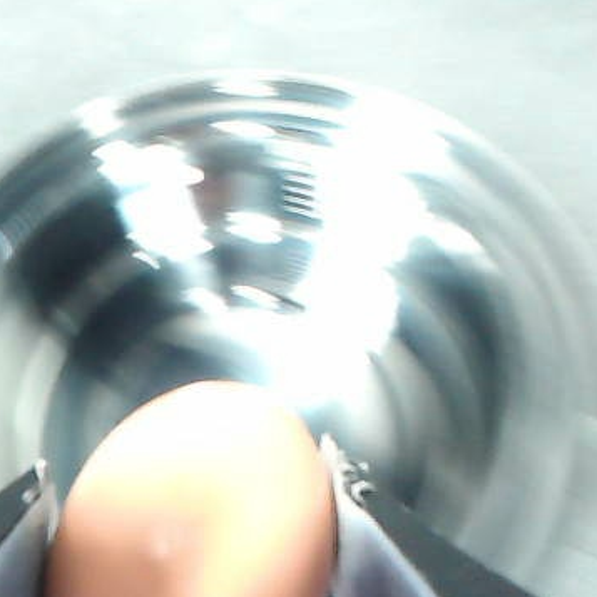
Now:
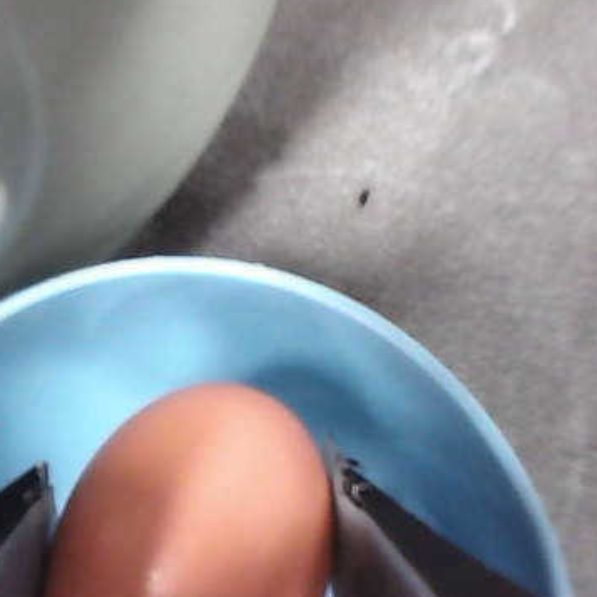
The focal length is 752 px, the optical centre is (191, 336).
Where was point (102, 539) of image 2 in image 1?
moved
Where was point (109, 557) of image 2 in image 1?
moved
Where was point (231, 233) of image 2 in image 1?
out of view
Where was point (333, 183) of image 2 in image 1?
out of view
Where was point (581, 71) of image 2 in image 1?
out of view
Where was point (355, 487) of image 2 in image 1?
on the gripper
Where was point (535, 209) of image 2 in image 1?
out of view
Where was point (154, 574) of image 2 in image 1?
moved
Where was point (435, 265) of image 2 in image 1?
out of view
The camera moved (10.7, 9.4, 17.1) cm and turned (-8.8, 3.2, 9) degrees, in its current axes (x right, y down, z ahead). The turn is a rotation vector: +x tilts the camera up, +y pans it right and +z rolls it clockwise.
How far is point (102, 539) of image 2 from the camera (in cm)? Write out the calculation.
In image 1: it moved, so can't triangulate
Estimated depth ≈ 10.5 cm
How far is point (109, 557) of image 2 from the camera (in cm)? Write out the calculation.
In image 1: it moved, so can't triangulate
Estimated depth ≈ 10.2 cm
